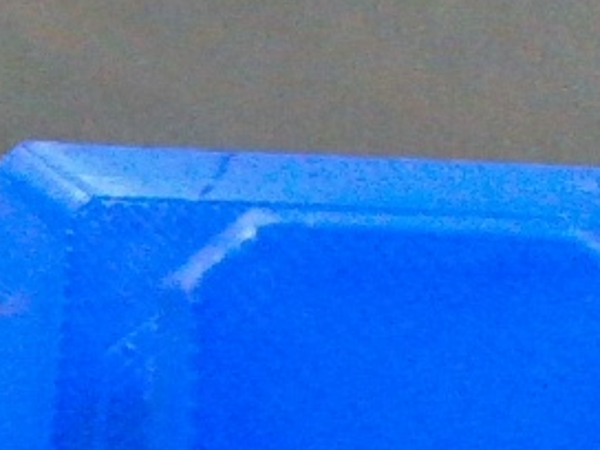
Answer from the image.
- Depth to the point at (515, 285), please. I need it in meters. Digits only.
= 0.063
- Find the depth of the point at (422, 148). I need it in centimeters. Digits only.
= 36.0
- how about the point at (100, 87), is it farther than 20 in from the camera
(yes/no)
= no
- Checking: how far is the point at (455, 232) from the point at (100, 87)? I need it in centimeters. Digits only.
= 29.7
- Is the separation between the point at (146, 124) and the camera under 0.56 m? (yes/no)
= yes
